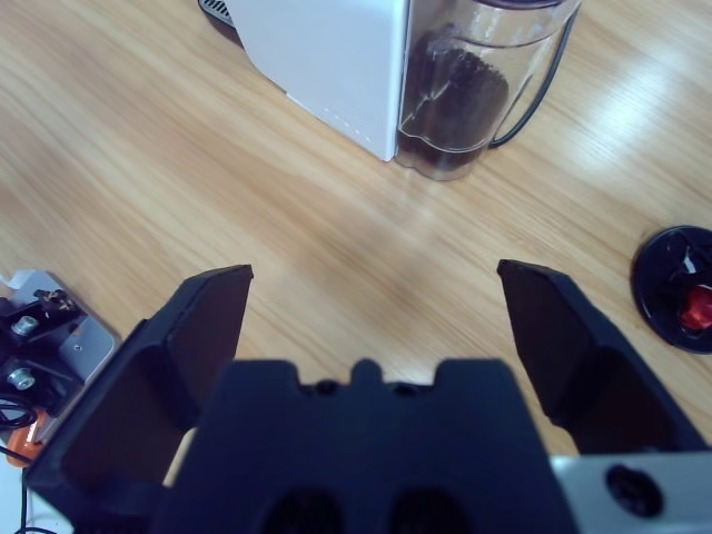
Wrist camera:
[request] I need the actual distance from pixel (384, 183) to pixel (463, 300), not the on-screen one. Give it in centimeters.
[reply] 12.8 centimeters
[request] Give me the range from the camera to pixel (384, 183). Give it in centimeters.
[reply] 30.4 centimeters
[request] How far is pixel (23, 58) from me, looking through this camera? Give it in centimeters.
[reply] 34.3 centimeters
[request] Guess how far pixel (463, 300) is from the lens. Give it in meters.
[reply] 0.283 meters
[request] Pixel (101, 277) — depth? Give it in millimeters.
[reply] 293 millimeters
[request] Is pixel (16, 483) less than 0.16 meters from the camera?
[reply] no
